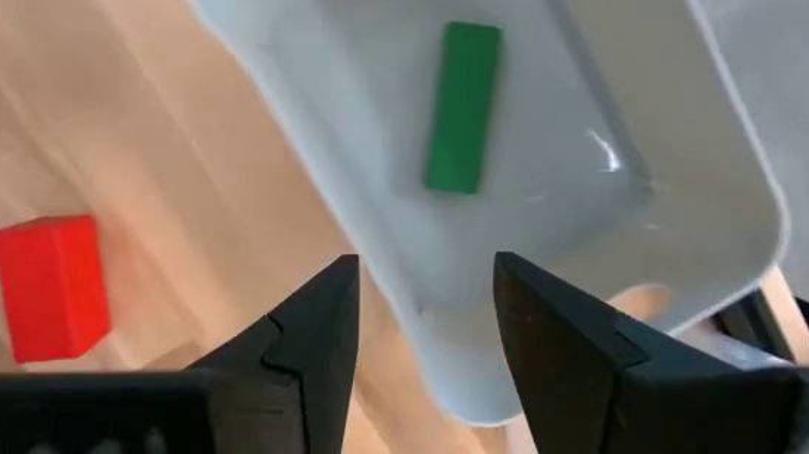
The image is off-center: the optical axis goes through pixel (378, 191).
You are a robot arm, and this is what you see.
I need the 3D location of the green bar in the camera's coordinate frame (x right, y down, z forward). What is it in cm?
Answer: (3.7, -6.7, 21.3)
